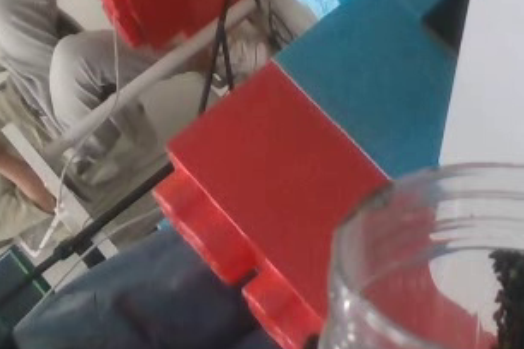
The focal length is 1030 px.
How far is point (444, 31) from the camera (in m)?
1.065
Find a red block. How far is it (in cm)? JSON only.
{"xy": [267, 177], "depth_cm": 102.7}
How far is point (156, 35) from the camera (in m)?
2.387
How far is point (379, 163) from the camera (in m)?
1.019
